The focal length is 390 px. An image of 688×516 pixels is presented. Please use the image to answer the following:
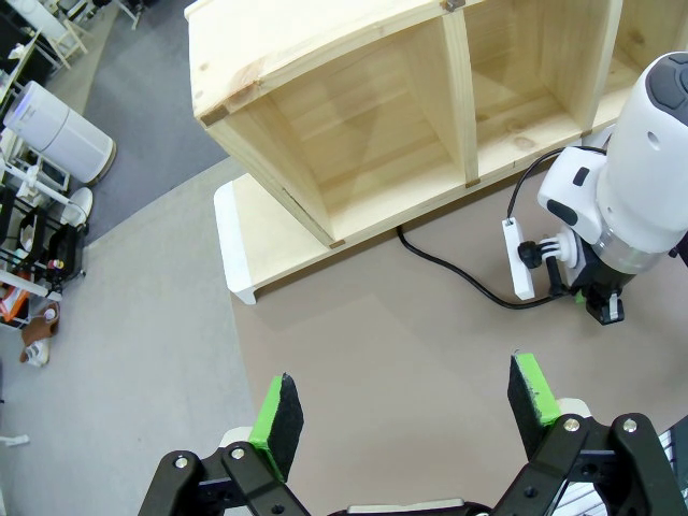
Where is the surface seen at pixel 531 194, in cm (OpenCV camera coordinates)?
(26.3, -9.8, 49.8)

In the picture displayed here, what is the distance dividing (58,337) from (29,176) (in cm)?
100.4

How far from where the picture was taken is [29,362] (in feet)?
6.087

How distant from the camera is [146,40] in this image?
2734mm

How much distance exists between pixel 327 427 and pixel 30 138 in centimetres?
238.7

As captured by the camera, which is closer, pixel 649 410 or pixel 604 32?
pixel 604 32

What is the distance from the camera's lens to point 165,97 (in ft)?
7.321

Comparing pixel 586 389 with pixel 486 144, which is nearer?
pixel 586 389

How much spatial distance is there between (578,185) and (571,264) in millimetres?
74

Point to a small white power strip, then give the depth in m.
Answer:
(516,263), 0.335 m

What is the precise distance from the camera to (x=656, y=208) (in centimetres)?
18.1

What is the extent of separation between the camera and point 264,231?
55.5cm

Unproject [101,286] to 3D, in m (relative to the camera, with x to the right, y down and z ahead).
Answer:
(-1.349, 0.127, 1.876)

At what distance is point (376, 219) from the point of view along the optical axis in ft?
1.594

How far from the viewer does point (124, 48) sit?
2.865 metres

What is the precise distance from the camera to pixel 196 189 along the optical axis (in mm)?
1827

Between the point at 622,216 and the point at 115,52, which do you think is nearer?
the point at 622,216

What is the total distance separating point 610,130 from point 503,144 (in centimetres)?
17.8
